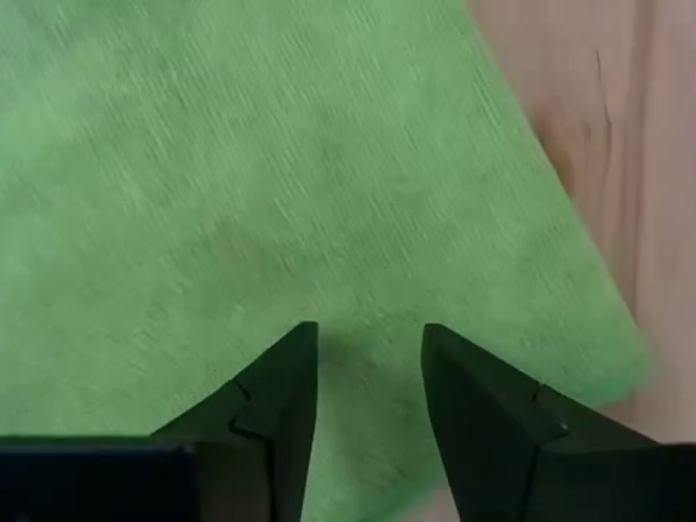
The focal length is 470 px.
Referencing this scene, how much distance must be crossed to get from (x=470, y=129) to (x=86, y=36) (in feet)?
0.327

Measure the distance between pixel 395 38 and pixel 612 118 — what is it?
0.215ft

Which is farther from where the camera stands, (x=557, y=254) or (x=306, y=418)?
(x=557, y=254)

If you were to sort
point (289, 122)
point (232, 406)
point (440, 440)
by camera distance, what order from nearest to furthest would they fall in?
point (232, 406)
point (440, 440)
point (289, 122)

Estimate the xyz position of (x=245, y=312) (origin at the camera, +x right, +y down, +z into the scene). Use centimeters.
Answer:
(-2.5, 1.3, 11.4)

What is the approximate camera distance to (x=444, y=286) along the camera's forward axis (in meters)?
0.119

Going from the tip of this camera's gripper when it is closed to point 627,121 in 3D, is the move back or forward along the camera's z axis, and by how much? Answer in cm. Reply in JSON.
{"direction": "forward", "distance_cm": 2.5}

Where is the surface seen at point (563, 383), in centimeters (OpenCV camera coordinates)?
(5.5, 3.1, 12.1)

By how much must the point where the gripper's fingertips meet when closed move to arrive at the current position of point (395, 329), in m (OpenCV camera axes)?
(0.004, -0.003, 0.008)

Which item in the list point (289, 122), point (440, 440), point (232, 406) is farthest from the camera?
point (289, 122)

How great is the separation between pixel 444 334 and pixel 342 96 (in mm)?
65

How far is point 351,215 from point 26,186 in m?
0.078

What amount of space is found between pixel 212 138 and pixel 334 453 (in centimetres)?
8.2

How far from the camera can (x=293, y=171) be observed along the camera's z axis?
0.118m

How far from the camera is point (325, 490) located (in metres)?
0.110

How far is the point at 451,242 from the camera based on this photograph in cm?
12.0

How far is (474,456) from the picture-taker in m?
0.078

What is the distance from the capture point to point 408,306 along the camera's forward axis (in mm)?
118

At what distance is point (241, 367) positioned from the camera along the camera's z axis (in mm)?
112

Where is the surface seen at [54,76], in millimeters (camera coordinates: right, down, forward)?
(-72, -45, 112)

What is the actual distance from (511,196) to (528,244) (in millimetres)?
13

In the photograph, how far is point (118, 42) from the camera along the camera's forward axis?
114 mm

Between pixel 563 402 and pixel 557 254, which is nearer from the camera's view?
pixel 563 402

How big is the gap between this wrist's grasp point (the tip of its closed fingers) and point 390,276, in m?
0.019

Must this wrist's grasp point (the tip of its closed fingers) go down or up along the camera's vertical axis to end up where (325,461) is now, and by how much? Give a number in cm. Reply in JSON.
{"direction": "down", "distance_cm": 2.8}

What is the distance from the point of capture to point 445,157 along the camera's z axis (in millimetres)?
123
